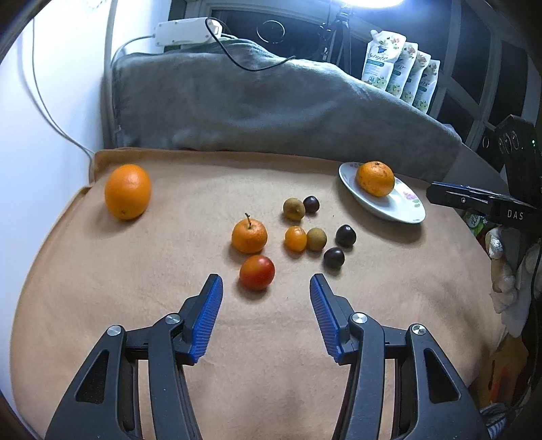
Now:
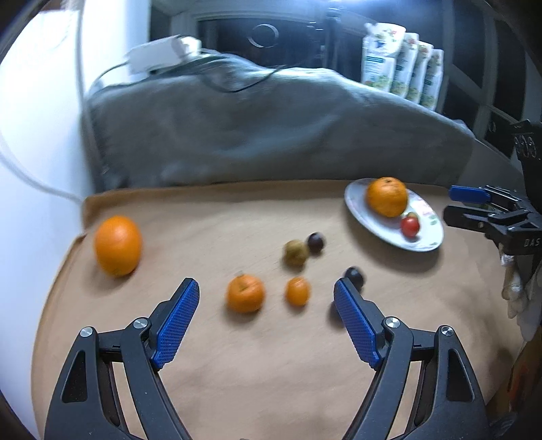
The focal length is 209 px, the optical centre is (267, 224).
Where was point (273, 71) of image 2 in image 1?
[285, 59]
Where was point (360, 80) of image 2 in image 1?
[360, 78]
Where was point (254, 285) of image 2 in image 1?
[259, 226]
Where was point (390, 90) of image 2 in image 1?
[386, 91]
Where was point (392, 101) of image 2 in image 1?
[386, 97]
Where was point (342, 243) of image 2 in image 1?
[334, 209]
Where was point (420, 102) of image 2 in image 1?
[413, 105]
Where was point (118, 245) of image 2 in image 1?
[129, 188]
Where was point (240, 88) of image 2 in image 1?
[257, 69]
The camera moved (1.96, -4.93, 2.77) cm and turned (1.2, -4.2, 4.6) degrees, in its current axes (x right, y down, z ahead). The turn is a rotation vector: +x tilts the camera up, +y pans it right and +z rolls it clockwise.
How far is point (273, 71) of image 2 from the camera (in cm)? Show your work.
Same point in image 1: (285, 59)
Lens distortion: too large to triangulate
Depth by eye: about 23.4 cm
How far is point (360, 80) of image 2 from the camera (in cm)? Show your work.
Same point in image 1: (360, 78)
Lens distortion: too large to triangulate
Depth by eye: about 43.9 cm
